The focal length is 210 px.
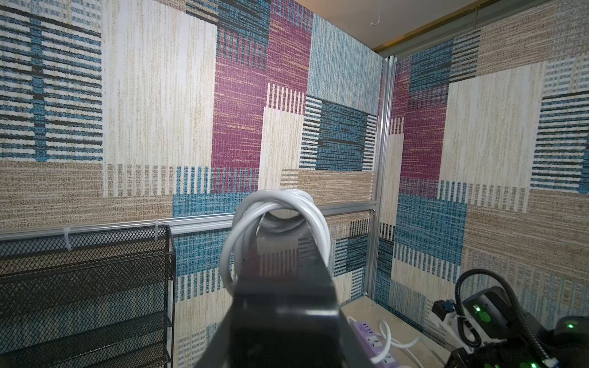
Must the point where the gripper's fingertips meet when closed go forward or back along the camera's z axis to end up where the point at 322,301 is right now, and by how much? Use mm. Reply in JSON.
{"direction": "back", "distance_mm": 34}

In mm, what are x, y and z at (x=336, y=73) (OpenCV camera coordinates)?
(170, -328, 684)

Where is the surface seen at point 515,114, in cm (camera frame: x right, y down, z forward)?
(63.2, -16.4, 56.3)

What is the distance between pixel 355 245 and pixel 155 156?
76.2 centimetres

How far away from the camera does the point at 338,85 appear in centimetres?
69.9

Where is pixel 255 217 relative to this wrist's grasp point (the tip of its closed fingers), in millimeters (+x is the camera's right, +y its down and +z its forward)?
(-17, -30, 22)

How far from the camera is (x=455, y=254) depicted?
67.0 cm

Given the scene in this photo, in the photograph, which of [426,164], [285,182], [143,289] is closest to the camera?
[143,289]

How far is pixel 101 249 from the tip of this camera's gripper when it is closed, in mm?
412

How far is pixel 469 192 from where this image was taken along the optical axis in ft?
2.111

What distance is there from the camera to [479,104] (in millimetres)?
622

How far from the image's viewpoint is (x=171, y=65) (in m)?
0.395

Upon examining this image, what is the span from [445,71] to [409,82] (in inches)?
4.56

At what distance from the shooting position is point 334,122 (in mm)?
708

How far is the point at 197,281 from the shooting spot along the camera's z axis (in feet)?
1.621

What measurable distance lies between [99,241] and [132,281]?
93 millimetres

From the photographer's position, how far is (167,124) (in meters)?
0.406

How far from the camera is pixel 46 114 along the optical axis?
308 millimetres

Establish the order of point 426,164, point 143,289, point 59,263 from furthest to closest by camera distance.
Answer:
point 426,164, point 143,289, point 59,263

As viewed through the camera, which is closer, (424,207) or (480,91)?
(480,91)

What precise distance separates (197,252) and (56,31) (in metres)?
0.430

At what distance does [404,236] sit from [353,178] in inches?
11.39

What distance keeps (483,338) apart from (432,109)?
0.624m

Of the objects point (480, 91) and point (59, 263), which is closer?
point (59, 263)

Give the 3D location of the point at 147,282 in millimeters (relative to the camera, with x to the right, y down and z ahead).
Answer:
(-274, 193, 411)

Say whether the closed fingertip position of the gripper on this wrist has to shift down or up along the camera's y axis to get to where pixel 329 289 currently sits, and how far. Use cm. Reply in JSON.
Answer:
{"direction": "up", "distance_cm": 1.8}

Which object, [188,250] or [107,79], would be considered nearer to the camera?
[107,79]
